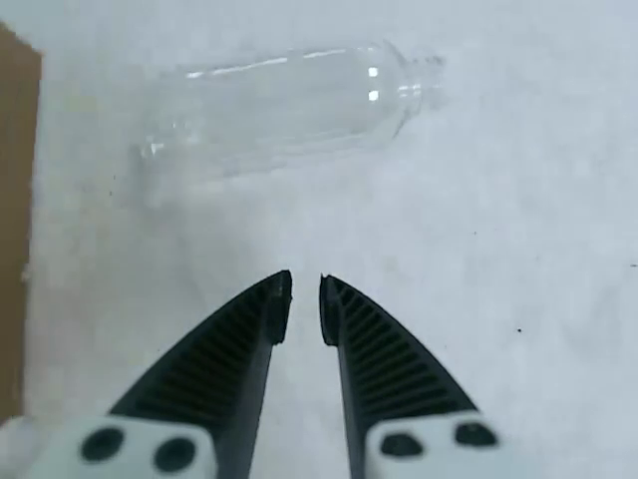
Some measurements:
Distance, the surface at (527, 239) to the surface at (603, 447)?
88 millimetres
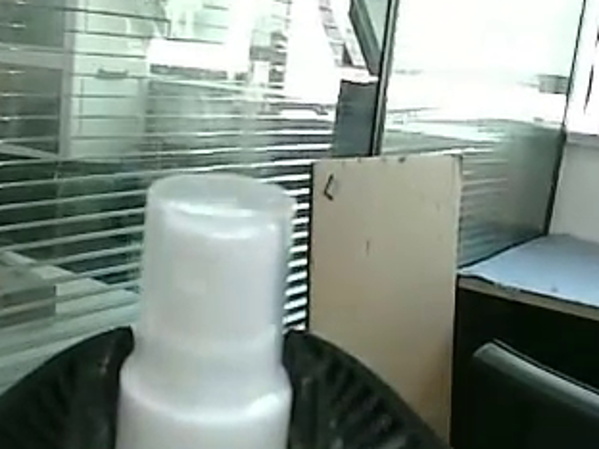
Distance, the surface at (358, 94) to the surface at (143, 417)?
1273 millimetres
